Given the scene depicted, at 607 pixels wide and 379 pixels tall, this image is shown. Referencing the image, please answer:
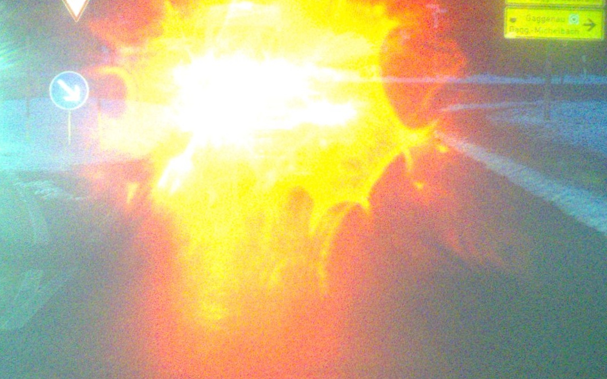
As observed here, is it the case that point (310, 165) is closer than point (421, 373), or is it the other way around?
point (421, 373)

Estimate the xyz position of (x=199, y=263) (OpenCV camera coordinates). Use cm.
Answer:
(-84, 59, 1601)

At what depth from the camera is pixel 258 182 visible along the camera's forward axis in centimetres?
2341

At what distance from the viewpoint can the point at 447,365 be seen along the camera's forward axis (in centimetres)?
1042

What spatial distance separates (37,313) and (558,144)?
32.1 metres

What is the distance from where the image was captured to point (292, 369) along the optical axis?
10.2 m

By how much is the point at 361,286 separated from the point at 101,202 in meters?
17.1

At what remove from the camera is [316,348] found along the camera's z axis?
36.5 ft

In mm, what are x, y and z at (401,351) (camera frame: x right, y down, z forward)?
(547, 897, 11013)

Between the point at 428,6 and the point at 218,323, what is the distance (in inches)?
1269

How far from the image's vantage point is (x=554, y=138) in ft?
143

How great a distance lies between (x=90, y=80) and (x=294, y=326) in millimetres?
19400

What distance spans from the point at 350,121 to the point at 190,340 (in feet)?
40.9

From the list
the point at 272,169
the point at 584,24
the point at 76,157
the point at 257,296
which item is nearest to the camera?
the point at 257,296

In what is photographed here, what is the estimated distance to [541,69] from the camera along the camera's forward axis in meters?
43.7

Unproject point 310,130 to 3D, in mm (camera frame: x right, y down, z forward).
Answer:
(80, -694, 23465)

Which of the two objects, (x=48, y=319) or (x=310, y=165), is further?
(x=310, y=165)

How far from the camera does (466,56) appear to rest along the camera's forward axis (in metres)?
43.8

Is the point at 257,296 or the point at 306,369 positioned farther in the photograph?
the point at 257,296

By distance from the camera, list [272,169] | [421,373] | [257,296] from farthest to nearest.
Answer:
[272,169] → [257,296] → [421,373]

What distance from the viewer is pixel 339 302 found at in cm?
1331

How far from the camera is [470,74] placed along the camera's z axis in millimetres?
43889

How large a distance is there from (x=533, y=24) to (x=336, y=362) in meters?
33.9
